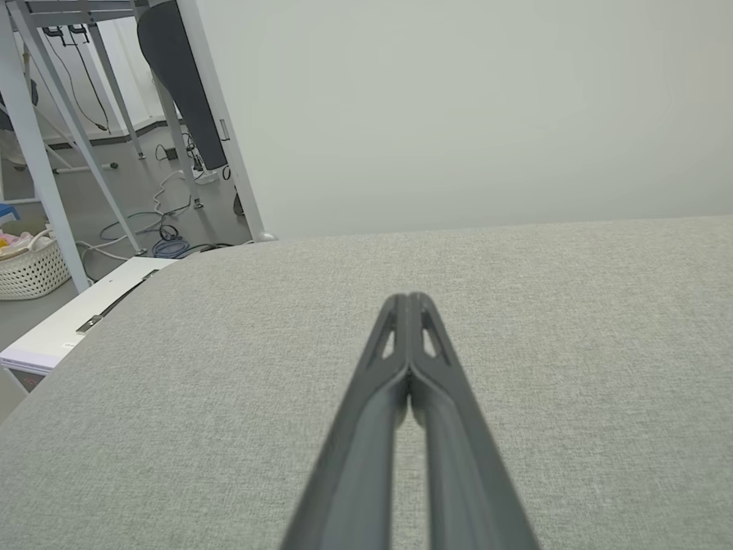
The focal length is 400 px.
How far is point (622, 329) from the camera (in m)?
0.295
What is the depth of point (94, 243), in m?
1.459
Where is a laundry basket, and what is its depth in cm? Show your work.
Position in the image: (25, 275)
Opposite edges: (7, 258), (28, 298)
Apparent span = √((28 - 7)² + (298 - 258)²) = 45 px
Physical span ≈ 13.0 cm
Depth = focal length × physical span / apparent span = 400 × 13.0 / 45 = 115.6 cm
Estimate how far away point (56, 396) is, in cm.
32.1
